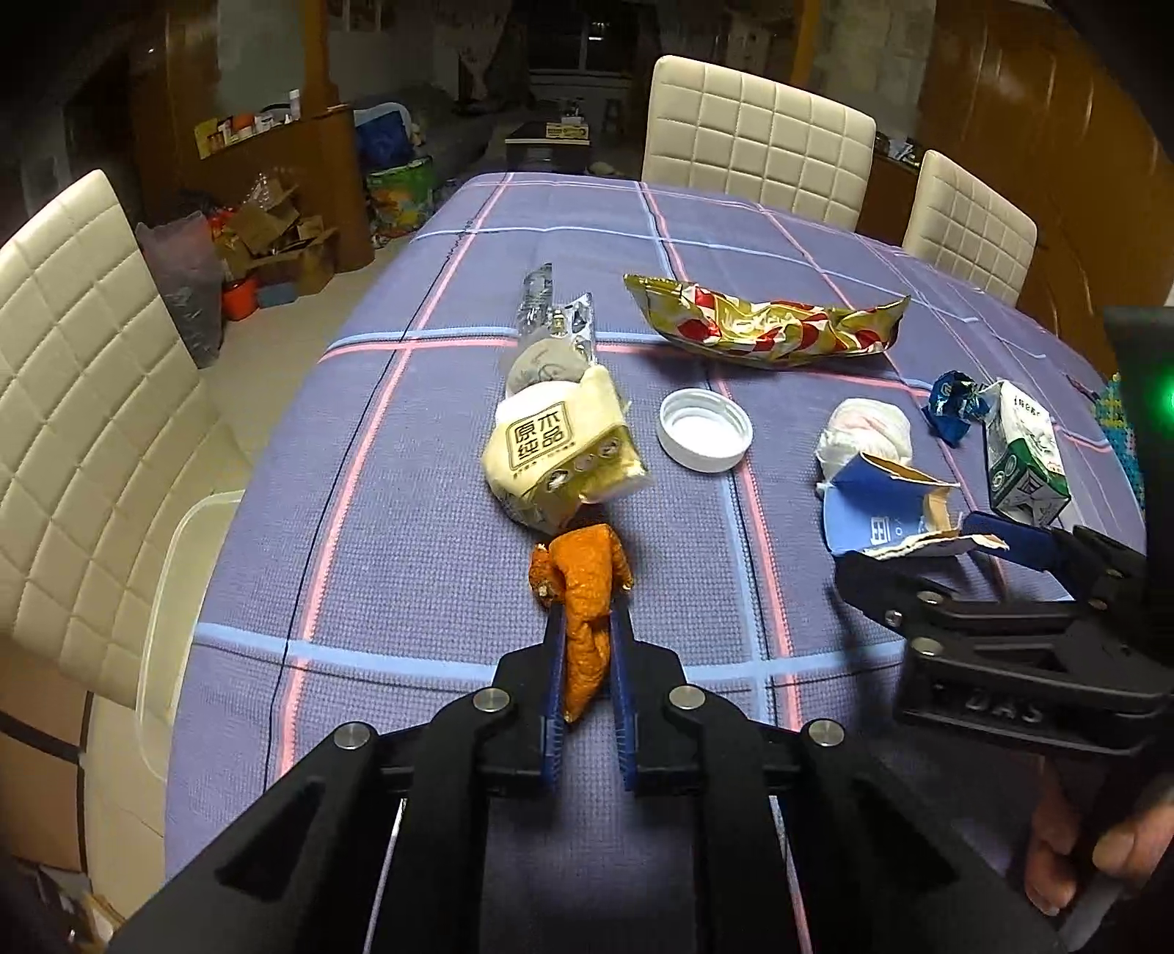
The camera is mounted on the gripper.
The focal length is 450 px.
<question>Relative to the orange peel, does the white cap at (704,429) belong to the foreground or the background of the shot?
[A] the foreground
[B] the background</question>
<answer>B</answer>
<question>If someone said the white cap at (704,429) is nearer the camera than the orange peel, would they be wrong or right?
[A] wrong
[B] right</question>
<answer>A</answer>
